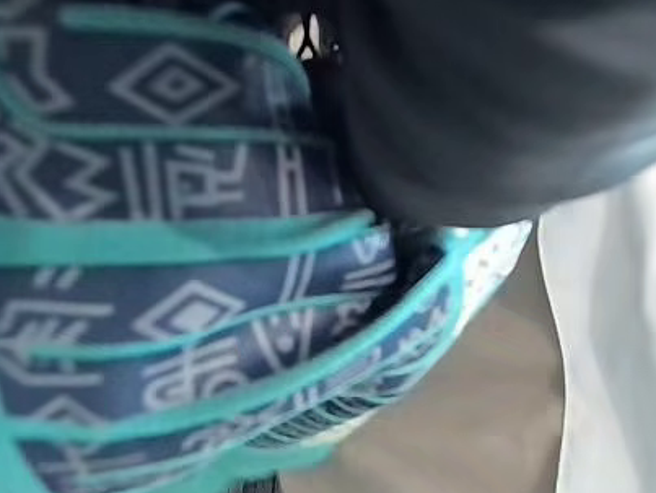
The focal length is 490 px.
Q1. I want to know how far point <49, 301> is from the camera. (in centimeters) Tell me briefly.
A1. Relative to the camera, point <49, 301> sits at a depth of 7 cm.

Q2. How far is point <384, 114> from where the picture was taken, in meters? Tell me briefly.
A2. The estimated depth of point <384, 114> from the camera is 0.06 m.

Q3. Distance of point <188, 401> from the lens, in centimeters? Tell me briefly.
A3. Point <188, 401> sits 8 cm from the camera.

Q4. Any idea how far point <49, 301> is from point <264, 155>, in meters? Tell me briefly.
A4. As the crow flies, point <49, 301> to point <264, 155> is 0.04 m.

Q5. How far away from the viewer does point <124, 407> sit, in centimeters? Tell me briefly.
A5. The estimated depth of point <124, 407> from the camera is 7 cm.

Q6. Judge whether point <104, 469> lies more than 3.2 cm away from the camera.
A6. yes

